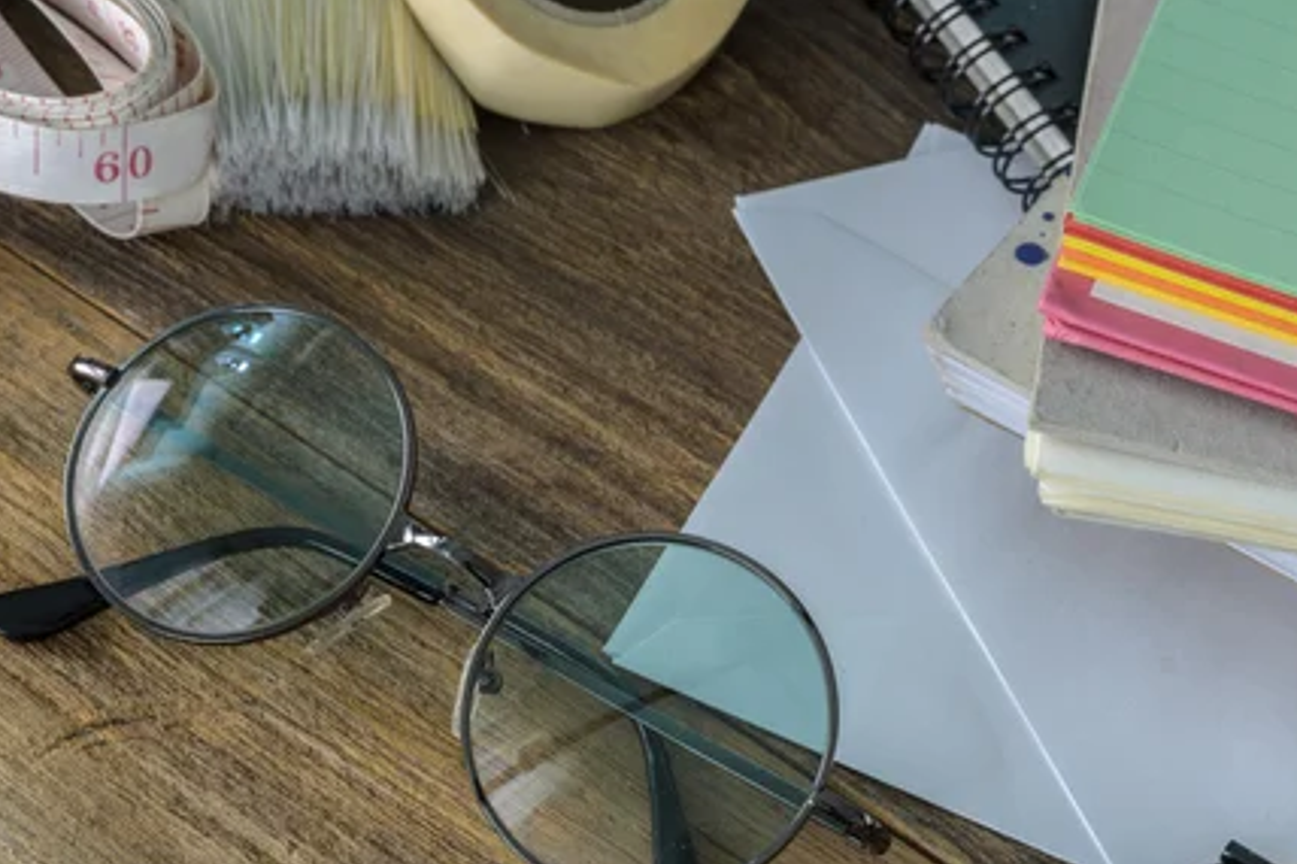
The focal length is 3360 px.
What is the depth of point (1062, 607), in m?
0.473
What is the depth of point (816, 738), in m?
0.449
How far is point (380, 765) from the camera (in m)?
0.453
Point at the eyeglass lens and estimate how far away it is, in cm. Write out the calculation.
Position in the image: (650, 720)
Edge pixels: (480, 786), (822, 653)
Size in pixels = √((822 − 480)² + (786 − 653)²) = 367 px
Real size ≈ 4.9 cm
Depth = focal length × real size ÷ size in pixels = 3360 × 4.9 ÷ 367 = 44.9 cm
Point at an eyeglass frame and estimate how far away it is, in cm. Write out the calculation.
Position in the image: (486, 622)
Edge pixels: (77, 432), (886, 850)
Size in pixels = √((886 − 77)² + (850 − 432)²) = 911 px
Real size ≈ 12.2 cm
Depth = focal length × real size ÷ size in pixels = 3360 × 12.2 ÷ 911 = 45.0 cm
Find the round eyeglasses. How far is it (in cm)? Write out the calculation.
Position in the image: (562, 662)
Edge pixels: (80, 380), (880, 844)
Size in pixels = √((880 − 80)² + (844 − 380)²) = 925 px
Real size ≈ 12.6 cm
Depth = focal length × real size ÷ size in pixels = 3360 × 12.6 ÷ 925 = 45.8 cm
